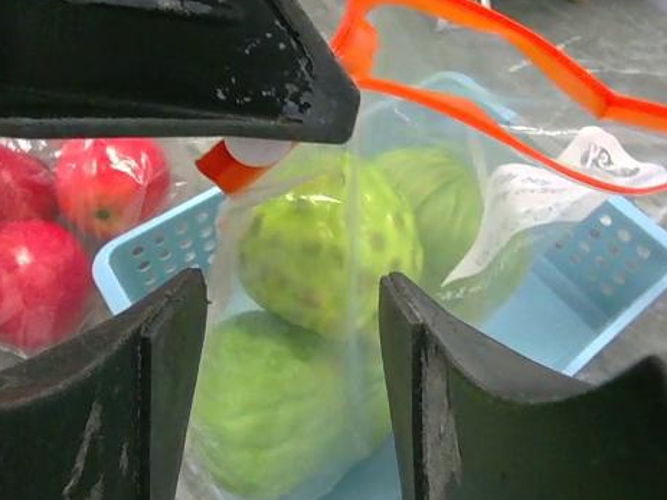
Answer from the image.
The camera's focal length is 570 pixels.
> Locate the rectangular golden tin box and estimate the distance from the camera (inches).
no rectangular golden tin box visible
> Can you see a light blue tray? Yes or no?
yes
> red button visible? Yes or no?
no
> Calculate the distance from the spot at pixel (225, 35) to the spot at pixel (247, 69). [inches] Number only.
0.3
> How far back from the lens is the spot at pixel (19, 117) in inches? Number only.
3.5
